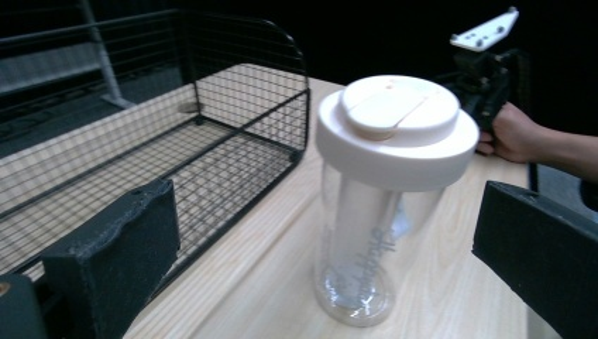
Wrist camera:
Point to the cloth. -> This photo doesn't show any cloth.
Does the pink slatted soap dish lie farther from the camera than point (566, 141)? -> I don't see any pink slatted soap dish in this image.
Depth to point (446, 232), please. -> ~32.3 centimeters
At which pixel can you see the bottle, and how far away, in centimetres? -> (384, 205), 15.7 centimeters
